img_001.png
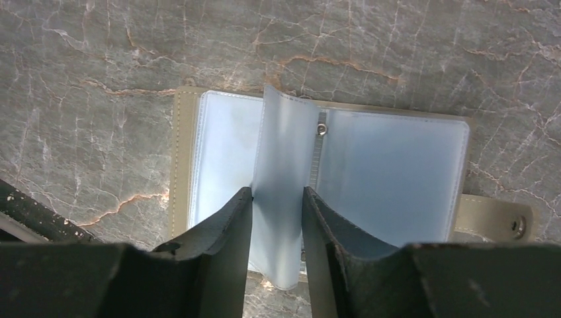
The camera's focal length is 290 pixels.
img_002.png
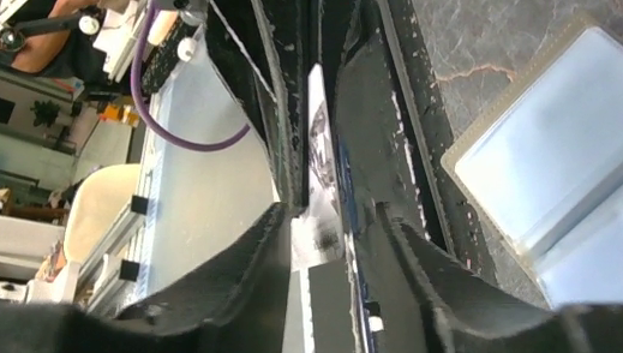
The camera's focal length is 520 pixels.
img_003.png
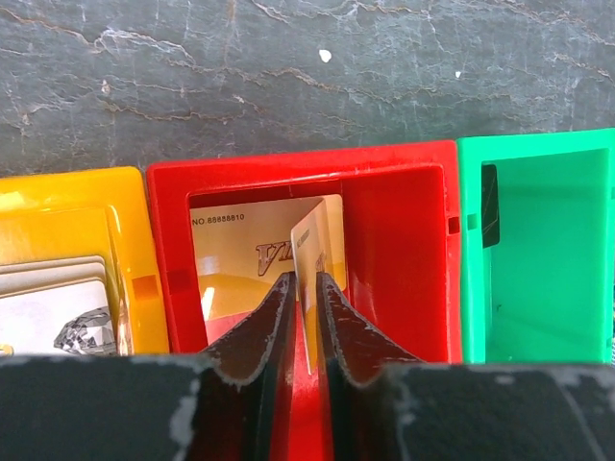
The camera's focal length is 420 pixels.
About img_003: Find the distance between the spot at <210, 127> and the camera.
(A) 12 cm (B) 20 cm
B
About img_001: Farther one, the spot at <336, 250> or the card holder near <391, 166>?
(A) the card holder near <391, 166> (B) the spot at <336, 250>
A
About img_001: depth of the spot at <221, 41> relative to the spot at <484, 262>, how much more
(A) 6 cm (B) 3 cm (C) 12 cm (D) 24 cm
C
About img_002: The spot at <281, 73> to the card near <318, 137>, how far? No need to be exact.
2 cm.
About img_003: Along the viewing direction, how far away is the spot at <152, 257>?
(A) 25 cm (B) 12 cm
B
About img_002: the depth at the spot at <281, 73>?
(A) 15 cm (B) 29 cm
A
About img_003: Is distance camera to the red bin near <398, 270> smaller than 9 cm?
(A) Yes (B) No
B
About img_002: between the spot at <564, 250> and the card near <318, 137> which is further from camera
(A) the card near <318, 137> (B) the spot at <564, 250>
B
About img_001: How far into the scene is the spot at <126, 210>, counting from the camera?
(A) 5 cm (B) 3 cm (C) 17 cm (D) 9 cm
C
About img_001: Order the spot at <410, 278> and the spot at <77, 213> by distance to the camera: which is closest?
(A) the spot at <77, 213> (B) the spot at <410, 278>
B
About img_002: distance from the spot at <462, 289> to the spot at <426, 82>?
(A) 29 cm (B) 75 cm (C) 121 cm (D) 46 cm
A
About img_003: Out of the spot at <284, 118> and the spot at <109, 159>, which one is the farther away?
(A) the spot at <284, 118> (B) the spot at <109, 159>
A
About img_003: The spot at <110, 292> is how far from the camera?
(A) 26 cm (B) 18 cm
B
